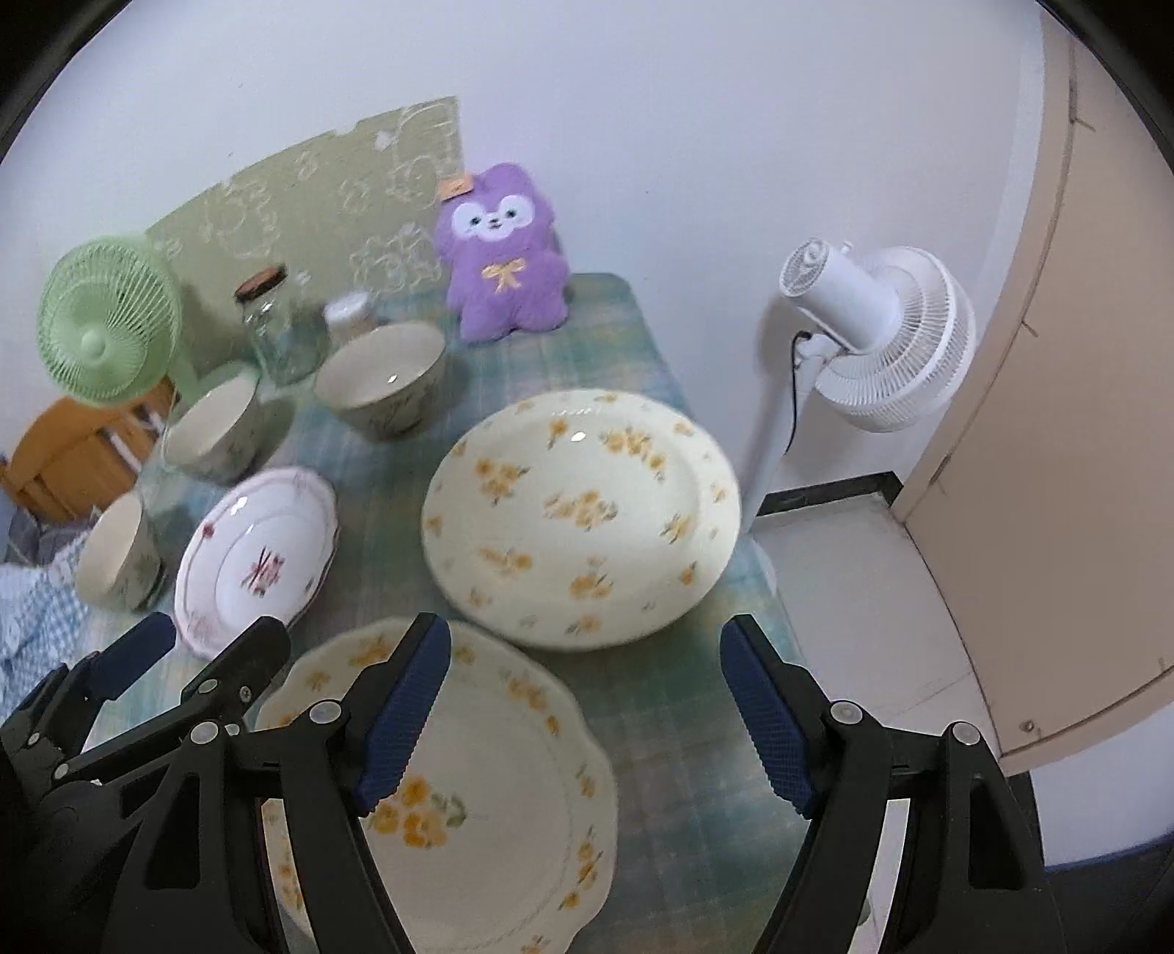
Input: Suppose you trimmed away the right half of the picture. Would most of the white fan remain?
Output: no
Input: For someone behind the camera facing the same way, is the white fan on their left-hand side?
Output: no
